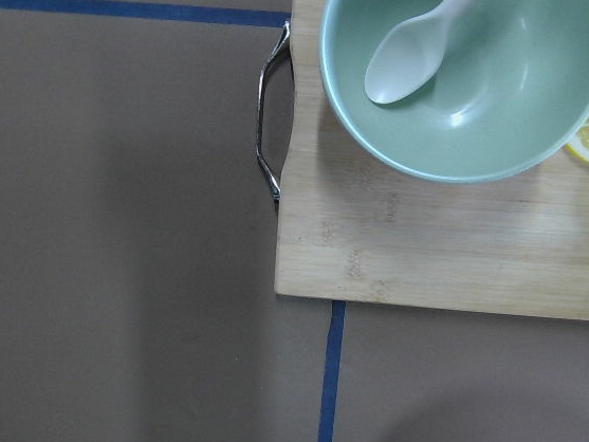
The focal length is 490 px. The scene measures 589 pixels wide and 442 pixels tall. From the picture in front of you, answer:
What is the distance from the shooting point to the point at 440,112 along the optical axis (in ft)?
0.936

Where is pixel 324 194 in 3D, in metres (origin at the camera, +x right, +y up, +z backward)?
(0.019, 0.017, -0.313)

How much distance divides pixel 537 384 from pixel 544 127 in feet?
0.602

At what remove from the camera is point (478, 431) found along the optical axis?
337mm

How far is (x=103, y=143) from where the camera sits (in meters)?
0.336

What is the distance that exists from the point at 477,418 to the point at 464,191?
0.514ft

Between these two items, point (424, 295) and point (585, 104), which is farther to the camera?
point (424, 295)

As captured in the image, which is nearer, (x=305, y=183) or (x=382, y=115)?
(x=382, y=115)

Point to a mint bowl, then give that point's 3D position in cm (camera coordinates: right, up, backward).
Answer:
(491, 92), at (11.3, 7.4, -27.8)

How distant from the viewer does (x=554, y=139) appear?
0.234 meters

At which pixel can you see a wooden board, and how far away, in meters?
(438, 261), 0.315 meters

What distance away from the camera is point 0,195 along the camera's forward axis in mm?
345

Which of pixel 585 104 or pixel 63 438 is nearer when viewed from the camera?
pixel 585 104

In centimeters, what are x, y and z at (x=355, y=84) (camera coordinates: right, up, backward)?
(3.5, 7.7, -27.3)

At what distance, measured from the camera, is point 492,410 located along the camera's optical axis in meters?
0.334

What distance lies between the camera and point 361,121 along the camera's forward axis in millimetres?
258

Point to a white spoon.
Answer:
(419,47)

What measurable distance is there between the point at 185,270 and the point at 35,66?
17.3 cm

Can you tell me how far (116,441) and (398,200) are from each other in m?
0.263

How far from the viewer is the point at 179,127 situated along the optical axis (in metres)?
0.331
